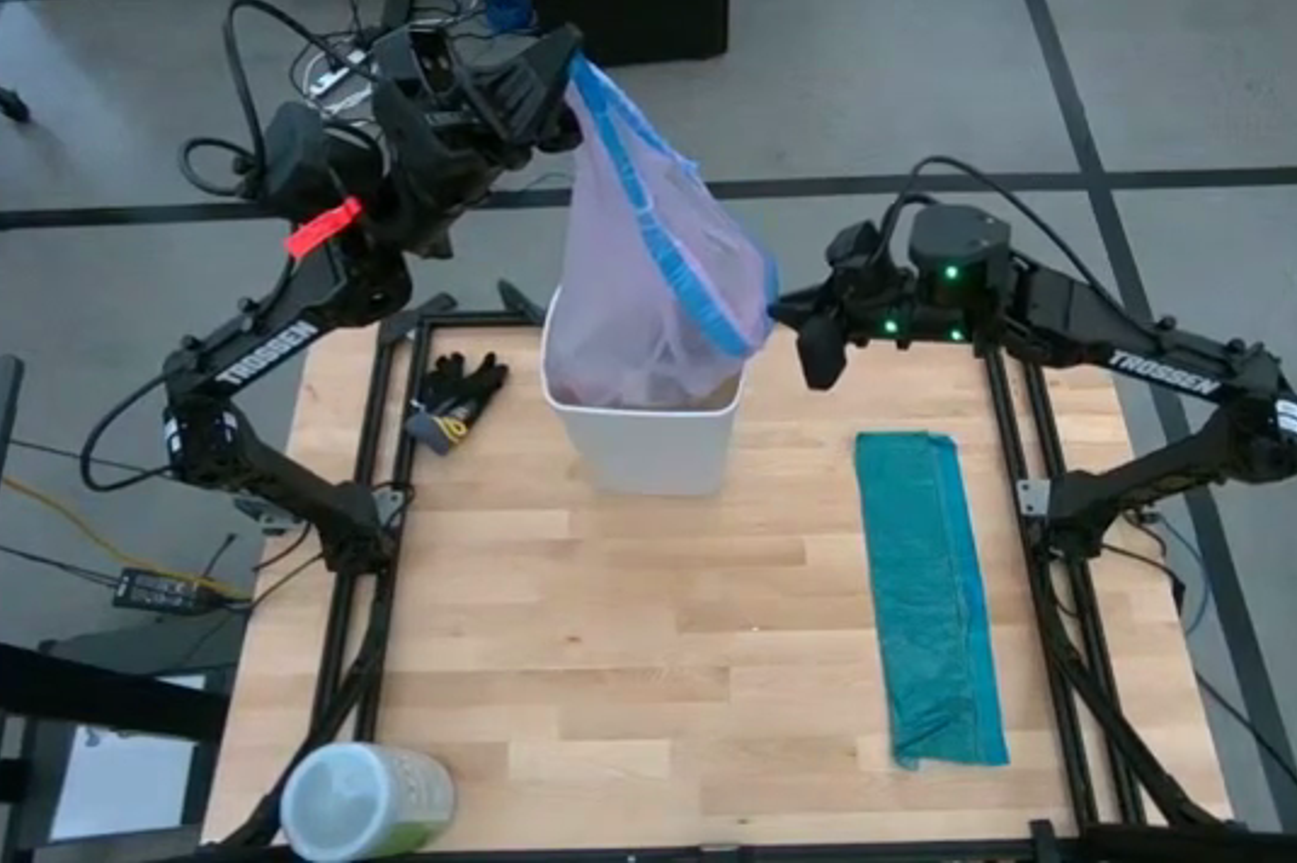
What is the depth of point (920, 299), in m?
0.68
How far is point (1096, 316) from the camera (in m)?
0.64
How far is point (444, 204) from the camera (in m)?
0.54
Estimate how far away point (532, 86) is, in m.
0.49
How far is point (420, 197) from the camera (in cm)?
53.7
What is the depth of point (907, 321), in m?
0.68
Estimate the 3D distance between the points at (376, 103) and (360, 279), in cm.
15.5
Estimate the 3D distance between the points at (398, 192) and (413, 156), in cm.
9.9
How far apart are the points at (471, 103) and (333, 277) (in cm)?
18.4
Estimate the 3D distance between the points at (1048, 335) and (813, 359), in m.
0.19
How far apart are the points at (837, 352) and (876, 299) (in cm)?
6.0
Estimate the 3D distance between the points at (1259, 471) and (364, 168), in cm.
77.2
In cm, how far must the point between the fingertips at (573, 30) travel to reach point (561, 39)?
1.0
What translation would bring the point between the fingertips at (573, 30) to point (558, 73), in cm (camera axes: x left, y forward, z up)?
1.0, 0.6, -2.5
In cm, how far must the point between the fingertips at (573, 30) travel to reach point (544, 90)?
4.1
